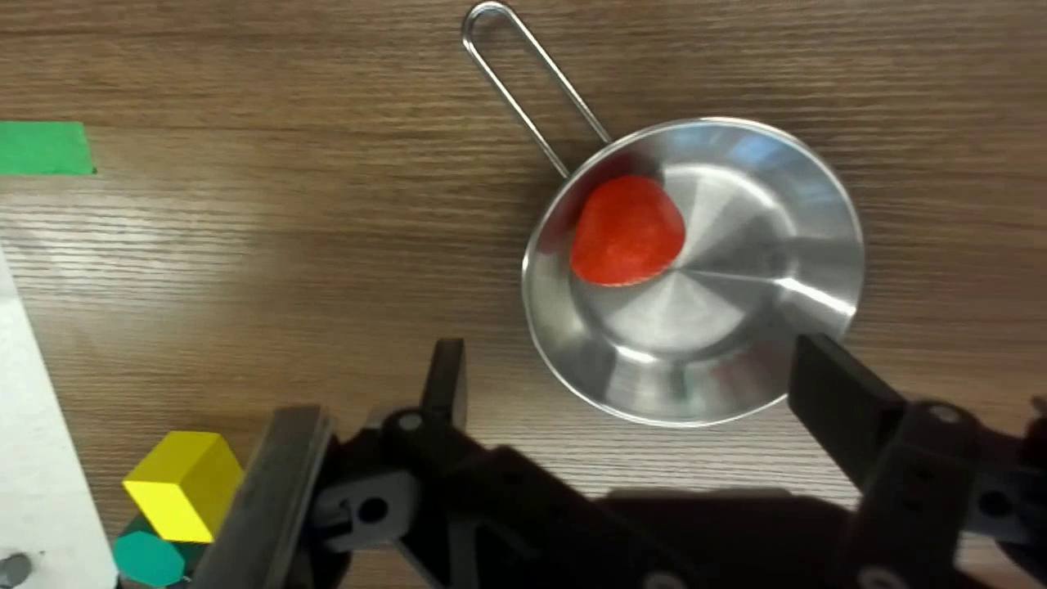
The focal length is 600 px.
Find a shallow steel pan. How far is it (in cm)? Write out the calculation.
Location: (736, 315)
Opposite edges: (562, 380), (680, 119)
Size in pixels = √((680 - 562)² + (380 - 119)²) = 286 px
Physical size ≈ 12.1 cm
Depth = focal length · physical size / size in pixels = 600 · 12.1 / 286 = 25.4 cm
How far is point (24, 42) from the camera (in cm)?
24.7
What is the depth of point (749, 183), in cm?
24.4
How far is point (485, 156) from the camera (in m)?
0.25
